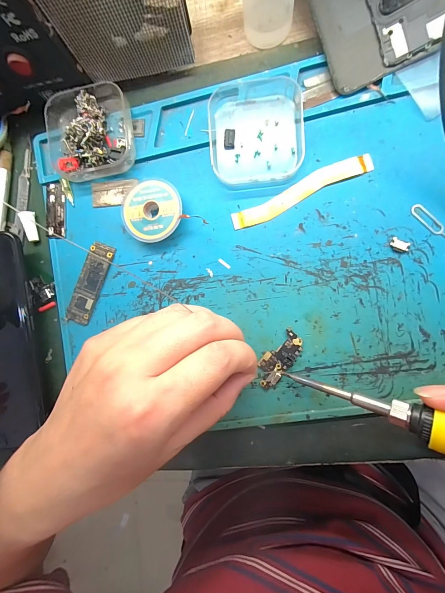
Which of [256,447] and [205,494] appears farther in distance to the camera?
[205,494]

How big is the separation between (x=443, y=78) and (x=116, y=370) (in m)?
0.226

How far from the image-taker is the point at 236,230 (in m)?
0.196

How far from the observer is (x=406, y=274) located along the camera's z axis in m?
0.179

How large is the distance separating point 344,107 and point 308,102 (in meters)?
0.025

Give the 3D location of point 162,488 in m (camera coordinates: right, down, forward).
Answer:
(-0.230, 0.733, 1.018)

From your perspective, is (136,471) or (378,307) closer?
(136,471)

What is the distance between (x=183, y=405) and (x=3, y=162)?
245mm

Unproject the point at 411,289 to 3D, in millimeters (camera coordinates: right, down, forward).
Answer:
(127, -5, 179)

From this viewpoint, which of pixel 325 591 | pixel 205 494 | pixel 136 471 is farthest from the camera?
pixel 205 494

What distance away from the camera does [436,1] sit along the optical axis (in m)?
0.163

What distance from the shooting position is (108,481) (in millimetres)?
130

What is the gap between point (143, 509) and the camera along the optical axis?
99.4cm

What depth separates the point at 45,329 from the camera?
0.712ft

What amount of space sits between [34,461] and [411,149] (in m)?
0.298

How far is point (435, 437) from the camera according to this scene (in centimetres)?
12.5

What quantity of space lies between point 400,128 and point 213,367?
0.662ft

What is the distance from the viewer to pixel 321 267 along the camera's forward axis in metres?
0.188

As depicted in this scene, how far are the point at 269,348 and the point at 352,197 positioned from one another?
0.394 feet

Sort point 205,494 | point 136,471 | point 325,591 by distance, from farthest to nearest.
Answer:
point 205,494 → point 325,591 → point 136,471

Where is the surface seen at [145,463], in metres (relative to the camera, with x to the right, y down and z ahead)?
(-0.038, 0.083, 0.131)

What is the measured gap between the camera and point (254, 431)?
7.62 inches

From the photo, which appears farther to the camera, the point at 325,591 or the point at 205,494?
the point at 205,494
